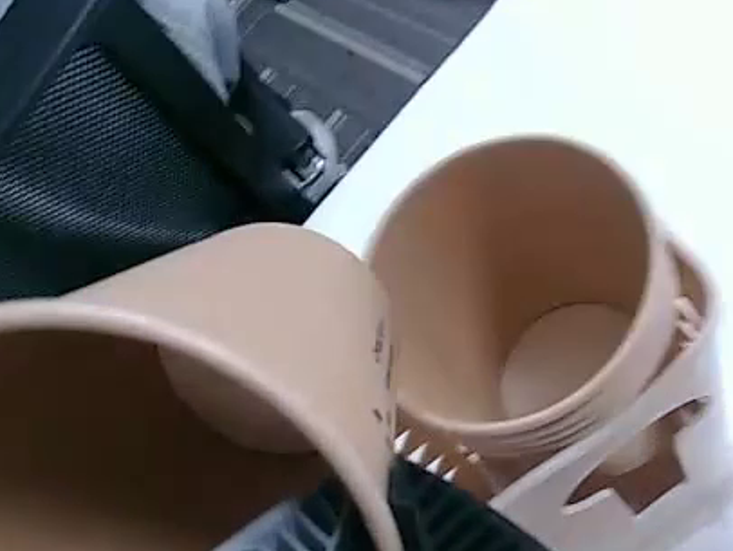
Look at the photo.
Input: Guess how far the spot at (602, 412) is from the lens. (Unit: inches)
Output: Approximately 7.1in.
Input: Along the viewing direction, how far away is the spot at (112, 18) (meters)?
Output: Approximately 0.392m.
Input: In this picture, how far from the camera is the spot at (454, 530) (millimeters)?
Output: Approximately 112mm.
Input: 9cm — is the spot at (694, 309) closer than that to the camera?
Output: Nope.
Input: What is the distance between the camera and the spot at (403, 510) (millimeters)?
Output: Approximately 118mm.
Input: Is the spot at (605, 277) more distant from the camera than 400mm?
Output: Nope.
